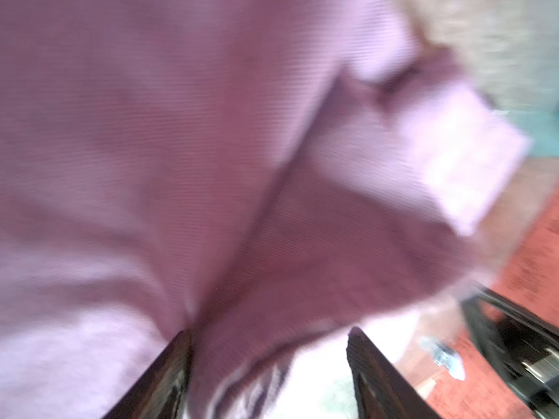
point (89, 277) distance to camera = 9 centimeters
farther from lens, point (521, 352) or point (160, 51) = Point (521, 352)
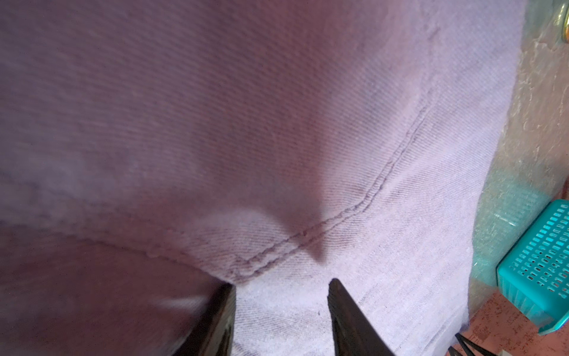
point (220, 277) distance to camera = 8 centimeters
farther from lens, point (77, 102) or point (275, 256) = Point (275, 256)
